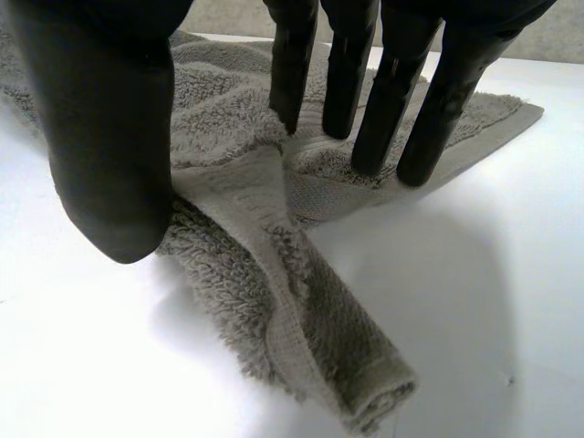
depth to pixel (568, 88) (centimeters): 36
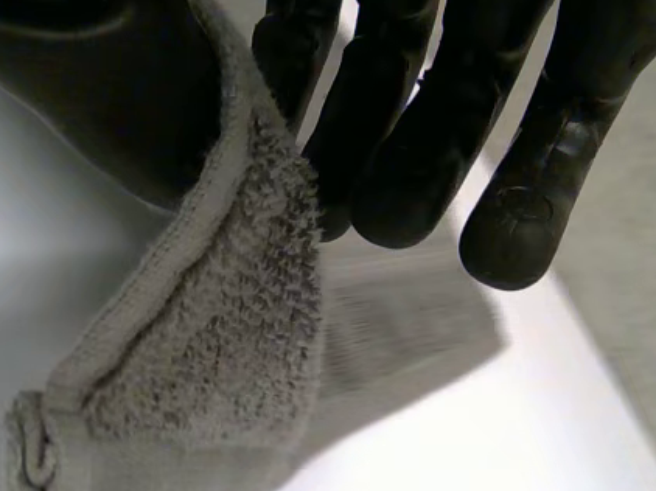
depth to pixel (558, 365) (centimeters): 50
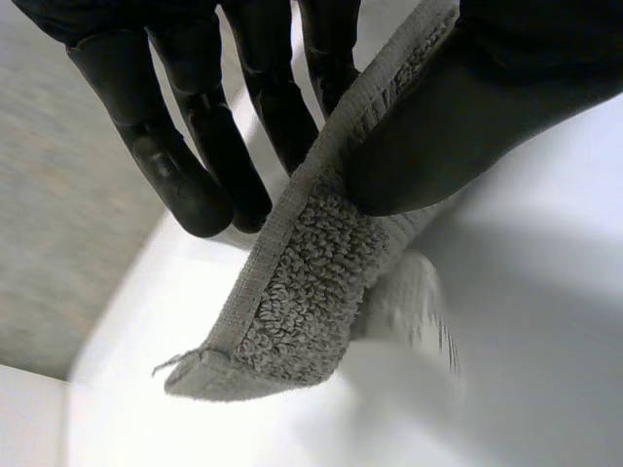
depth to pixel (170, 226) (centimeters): 55
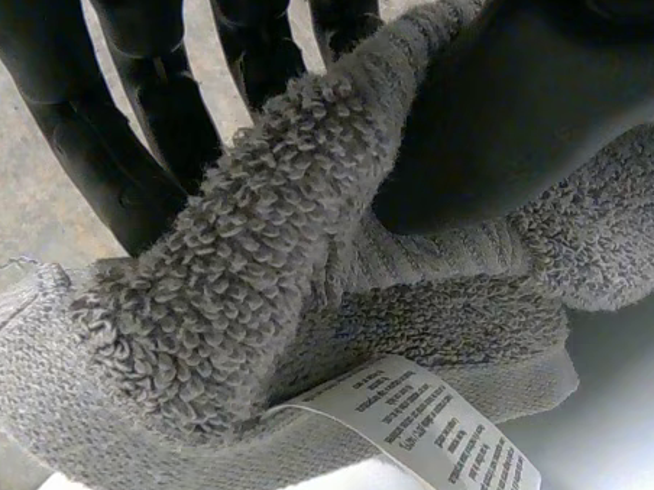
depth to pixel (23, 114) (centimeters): 53
